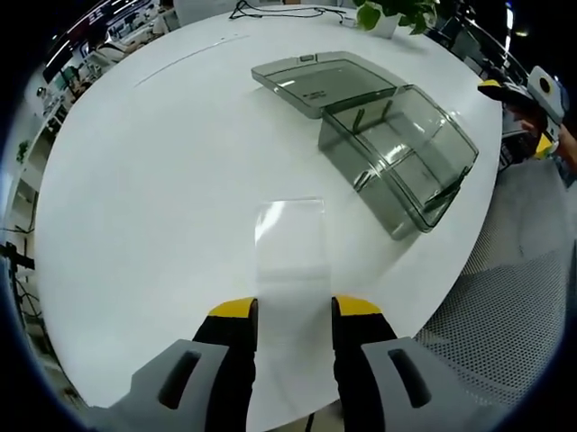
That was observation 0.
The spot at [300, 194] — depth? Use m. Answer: 0.15 m
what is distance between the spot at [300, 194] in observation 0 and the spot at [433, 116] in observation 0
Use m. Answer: 0.19 m
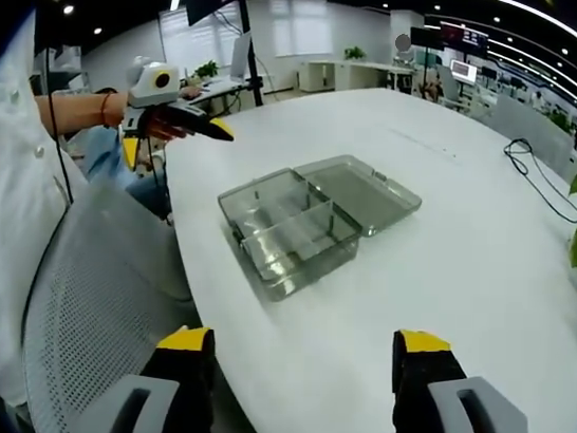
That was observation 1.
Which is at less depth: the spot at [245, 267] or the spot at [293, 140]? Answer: the spot at [245, 267]
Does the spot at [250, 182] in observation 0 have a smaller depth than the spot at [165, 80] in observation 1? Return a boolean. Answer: true
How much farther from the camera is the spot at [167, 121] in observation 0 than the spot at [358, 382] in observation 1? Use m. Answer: 0.03 m
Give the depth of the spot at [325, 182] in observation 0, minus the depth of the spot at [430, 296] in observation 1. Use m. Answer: -0.04 m
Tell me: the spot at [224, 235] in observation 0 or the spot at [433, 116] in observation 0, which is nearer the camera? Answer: the spot at [224, 235] in observation 0
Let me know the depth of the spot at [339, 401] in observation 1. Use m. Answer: 0.14 m
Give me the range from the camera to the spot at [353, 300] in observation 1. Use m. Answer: 0.21 m
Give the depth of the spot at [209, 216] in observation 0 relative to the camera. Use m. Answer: 0.14 m
